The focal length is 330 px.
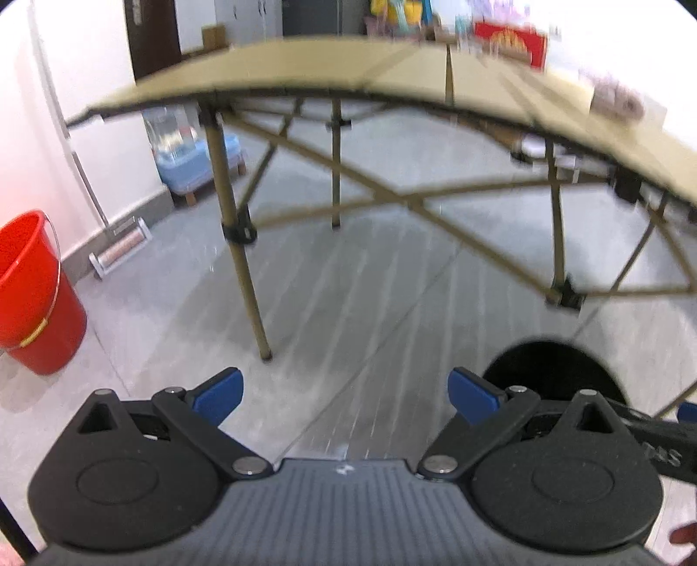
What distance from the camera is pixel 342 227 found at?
0.89 metres

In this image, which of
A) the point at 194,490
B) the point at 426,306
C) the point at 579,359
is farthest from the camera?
the point at 426,306

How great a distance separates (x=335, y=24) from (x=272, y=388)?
6.955ft

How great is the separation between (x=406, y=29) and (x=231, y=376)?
2.21 metres

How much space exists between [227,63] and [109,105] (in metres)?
0.16

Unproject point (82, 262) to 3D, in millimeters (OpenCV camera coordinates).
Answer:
(-784, -86, 725)

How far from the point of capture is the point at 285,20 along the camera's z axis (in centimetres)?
169.8

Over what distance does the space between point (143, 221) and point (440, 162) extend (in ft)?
3.58

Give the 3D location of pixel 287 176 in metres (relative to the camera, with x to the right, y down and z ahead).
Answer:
(-0.210, -0.403, 1.082)

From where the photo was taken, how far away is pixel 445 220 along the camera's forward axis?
0.29 metres

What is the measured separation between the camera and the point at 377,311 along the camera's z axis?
0.69 m

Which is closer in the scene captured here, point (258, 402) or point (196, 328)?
point (258, 402)

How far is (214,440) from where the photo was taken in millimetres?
68

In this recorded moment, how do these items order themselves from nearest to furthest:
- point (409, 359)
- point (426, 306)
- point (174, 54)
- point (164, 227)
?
point (409, 359)
point (426, 306)
point (164, 227)
point (174, 54)

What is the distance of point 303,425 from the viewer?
0.53 metres

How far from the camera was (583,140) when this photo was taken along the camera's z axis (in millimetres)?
151

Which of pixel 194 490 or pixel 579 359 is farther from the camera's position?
pixel 579 359

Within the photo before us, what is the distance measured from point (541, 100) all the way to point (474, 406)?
279 mm

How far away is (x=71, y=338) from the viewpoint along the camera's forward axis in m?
0.56

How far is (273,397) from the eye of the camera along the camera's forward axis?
55.8cm

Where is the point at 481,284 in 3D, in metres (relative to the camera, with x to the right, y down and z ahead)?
(0.326, -0.015, 0.751)

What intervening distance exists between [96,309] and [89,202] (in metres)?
0.31
